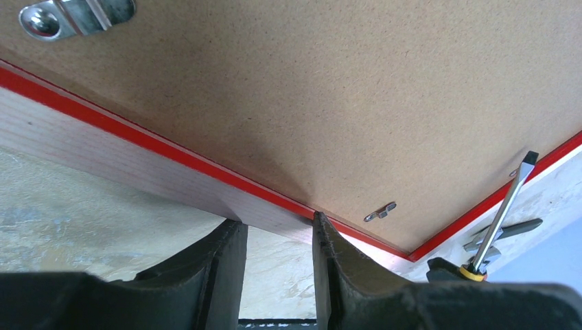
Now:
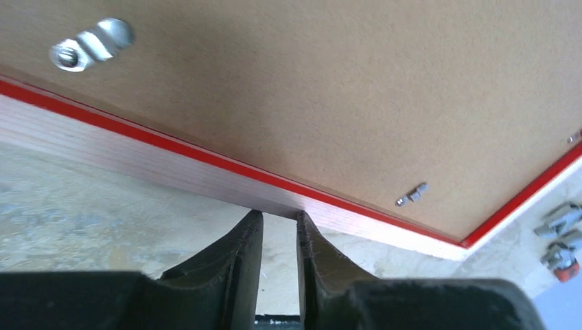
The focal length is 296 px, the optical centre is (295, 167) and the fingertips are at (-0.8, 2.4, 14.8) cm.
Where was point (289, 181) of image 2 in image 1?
[273, 192]
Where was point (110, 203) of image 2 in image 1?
[57, 197]
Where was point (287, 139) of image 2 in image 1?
[280, 150]
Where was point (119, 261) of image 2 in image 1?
[54, 263]
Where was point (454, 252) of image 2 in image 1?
[402, 264]
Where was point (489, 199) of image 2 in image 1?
[440, 218]
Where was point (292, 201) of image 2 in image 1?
[270, 213]
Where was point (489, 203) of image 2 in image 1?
[439, 223]
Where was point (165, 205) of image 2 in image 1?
[126, 204]
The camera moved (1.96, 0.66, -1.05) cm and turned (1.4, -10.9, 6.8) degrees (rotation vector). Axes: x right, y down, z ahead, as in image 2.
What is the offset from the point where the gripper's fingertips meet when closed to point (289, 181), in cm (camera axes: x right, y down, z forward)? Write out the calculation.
Same point in image 1: (273, 192)
Lens distortion: small
Corrected for the turn = (273, 192) rotated by (-1.4, 10.9, -6.8) degrees = (333, 199)
Shift in x = 333 - 289 = 44 px
Pixels from centre = 333 - 295 = 38 px
Depth = (focal length · move right - pixels from centre · move ahead) / shift = (296 · 1.96 - 38 · (-1.05)) / 44 = (580.16 - (-39.9)) / 44 = 620.06 / 44 = 14.1 cm
Right of the camera = (x - centre x) · depth / focal length = (289 - 295) · 14.1 / 296 = -0.3 cm
Down from the camera = (y - centre y) · depth / focal length = (181 - 167) · 14.1 / 296 = 0.7 cm
Offset = (right, down, depth) - fingertips = (-0.3, 0.7, 14.1) - (-0.8, 2.4, 14.8) = (0.5, -1.7, -0.7) cm
Between the fingers? maybe
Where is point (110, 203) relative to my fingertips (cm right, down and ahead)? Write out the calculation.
Same point in image 1: (57, 197)
Lens distortion: small
Corrected for the turn = (57, 197) rotated by (-1.4, 10.9, -6.8) degrees = (142, 222)
Shift in x = 142 - 110 = 32 px
Pixels from centre = 142 - 295 = -153 px
Depth = (focal length · move right - pixels from centre · move ahead) / shift = (296 · 1.96 - (-153) · (-1.05)) / 32 = (580.16 - 160.65) / 32 = 419.51 / 32 = 13.1 cm
Right of the camera = (x - centre x) · depth / focal length = (110 - 295) · 13.1 / 296 = -8.2 cm
Down from the camera = (y - centre y) · depth / focal length = (203 - 167) · 13.1 / 296 = 1.6 cm
Offset = (right, down, depth) - fingertips = (-8.2, 1.6, 13.1) - (-0.8, 2.4, 14.8) = (-7.4, -0.8, -1.7) cm
Between the fingers? no
